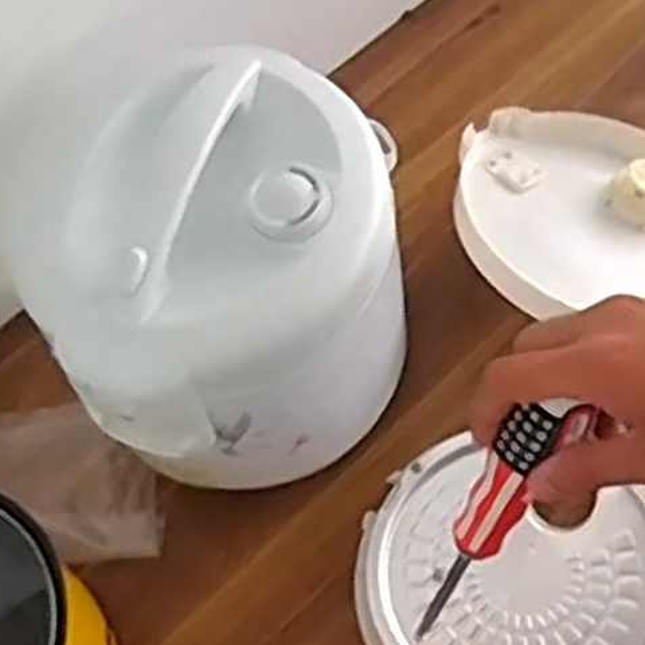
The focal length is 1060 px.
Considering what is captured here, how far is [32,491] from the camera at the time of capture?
697 mm

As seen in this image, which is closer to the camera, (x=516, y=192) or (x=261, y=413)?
(x=261, y=413)

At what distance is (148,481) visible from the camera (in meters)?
0.704

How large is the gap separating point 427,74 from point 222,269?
40.4cm

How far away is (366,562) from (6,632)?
0.216 m

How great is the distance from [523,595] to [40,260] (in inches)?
13.23

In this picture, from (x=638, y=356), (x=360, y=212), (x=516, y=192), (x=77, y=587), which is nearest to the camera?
(x=638, y=356)

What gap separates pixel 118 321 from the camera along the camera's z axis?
1.691ft

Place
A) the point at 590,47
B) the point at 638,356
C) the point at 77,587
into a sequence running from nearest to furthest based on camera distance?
the point at 638,356 < the point at 77,587 < the point at 590,47

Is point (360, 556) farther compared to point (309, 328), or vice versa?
point (360, 556)

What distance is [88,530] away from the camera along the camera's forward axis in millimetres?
685

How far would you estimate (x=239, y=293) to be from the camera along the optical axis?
53.1cm

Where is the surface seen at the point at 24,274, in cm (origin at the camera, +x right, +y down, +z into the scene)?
(-15.0, -2.4, 55.3)

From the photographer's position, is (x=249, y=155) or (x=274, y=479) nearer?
(x=249, y=155)

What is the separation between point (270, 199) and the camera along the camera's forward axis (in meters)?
0.531

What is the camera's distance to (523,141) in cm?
76.0

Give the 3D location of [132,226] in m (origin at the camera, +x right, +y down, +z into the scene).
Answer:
(-0.096, -0.049, 0.551)

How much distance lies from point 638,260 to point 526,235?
7.8cm

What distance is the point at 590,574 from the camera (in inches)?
24.69

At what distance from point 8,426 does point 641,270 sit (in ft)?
1.415

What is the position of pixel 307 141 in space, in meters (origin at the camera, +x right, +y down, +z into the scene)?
(-0.007, -0.095, 0.560)

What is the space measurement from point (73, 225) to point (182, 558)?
23.6cm

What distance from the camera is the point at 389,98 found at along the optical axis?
858mm
